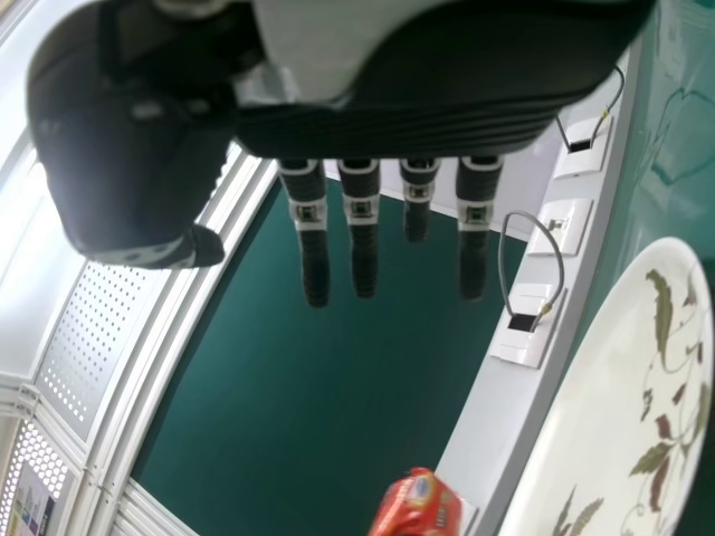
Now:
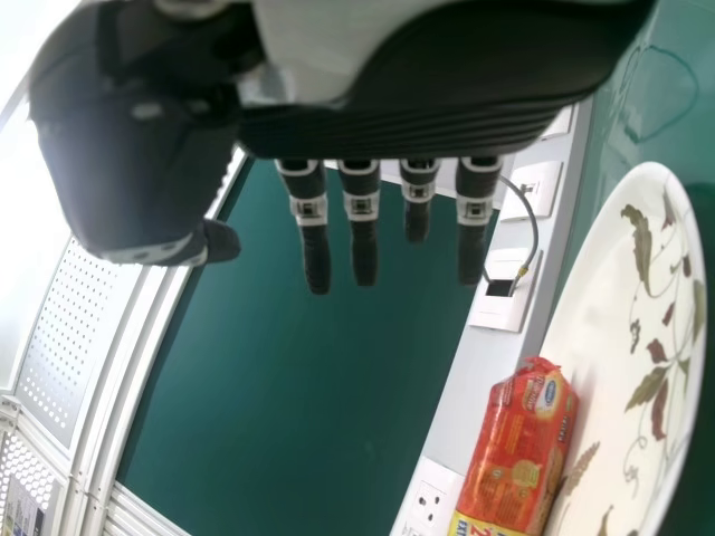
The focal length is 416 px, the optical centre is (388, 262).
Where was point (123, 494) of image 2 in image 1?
[136, 490]
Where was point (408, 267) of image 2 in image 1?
[433, 292]
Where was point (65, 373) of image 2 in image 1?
[87, 368]
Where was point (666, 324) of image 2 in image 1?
[675, 403]
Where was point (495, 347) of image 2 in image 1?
[513, 380]
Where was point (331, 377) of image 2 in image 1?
[350, 396]
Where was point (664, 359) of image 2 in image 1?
[669, 436]
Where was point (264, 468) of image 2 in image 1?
[278, 478]
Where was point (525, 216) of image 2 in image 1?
[552, 252]
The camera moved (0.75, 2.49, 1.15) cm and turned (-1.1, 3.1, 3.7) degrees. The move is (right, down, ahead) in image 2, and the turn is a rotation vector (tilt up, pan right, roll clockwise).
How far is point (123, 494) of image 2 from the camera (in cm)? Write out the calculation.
Same point in image 1: (136, 490)
Lens distortion: too large to triangulate
Estimated depth ≈ 62.1 cm
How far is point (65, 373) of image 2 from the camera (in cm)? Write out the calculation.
Same point in image 1: (87, 368)
Lens distortion: too large to triangulate
Estimated depth ≈ 72.4 cm
